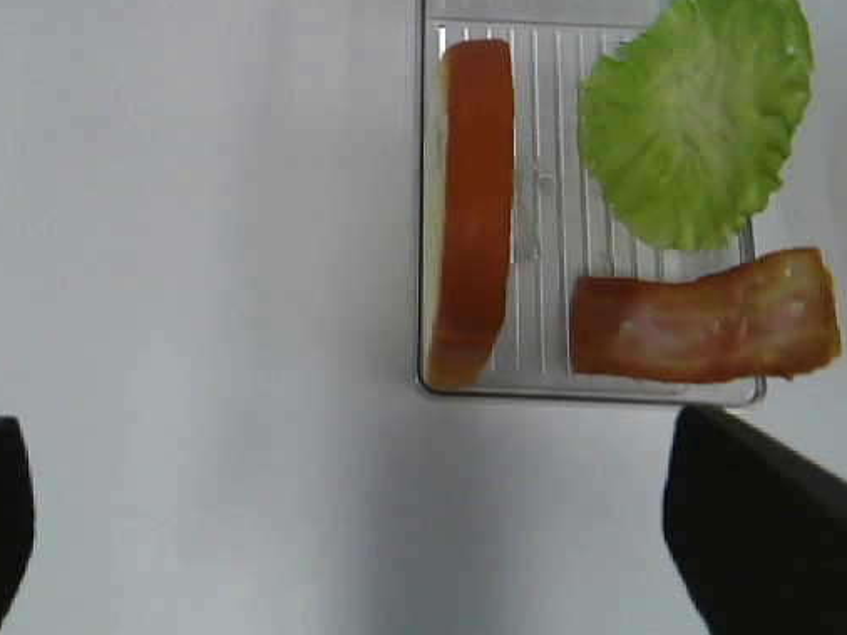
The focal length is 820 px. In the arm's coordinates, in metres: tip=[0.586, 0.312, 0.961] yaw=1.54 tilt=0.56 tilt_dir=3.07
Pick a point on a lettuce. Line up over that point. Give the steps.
Lettuce: at (692, 113)
Spot straight below the gripper: (319, 433)
Offset right in the image: about 0.158 m
Offset up in the image: about 0.140 m
Image right, in the arm's axes = (cos(yaw), sin(yaw)) = (cos(1.54), sin(1.54)) = (0.031, 1.000)
Image up, in the arm's axes = (-sin(yaw), cos(yaw)) = (-1.000, 0.031)
Move = offset right * image right + offset up * image up = 0.158 * (0.031, 1.000) + 0.140 * (-1.000, 0.031) = (-0.135, 0.162) m
Target = tip + move = (0.586, 0.312) + (-0.135, 0.162) = (0.451, 0.474) m
Length of the move = sqrt((-0.135)^2 + 0.162^2) = 0.211 m
Lined up before the move (within 0.02 m)? 0.211 >= 0.02, so no
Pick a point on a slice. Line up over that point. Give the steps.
Slice: at (472, 109)
Spot straight below the gripper: (319, 433)
Offset right in the image: about 0.041 m
Offset up in the image: about 0.098 m
Image right, in the arm's axes = (cos(yaw), sin(yaw)) = (cos(1.54), sin(1.54)) = (0.031, 1.000)
Image up, in the arm's axes = (-sin(yaw), cos(yaw)) = (-1.000, 0.031)
Move = offset right * image right + offset up * image up = 0.041 * (0.031, 1.000) + 0.098 * (-1.000, 0.031) = (-0.097, 0.044) m
Target = tip + move = (0.586, 0.312) + (-0.097, 0.044) = (0.489, 0.356) m
Length of the move = sqrt((-0.097)^2 + 0.044^2) = 0.107 m
Lined up before the move (within 0.02 m)? 0.107 >= 0.02, so no
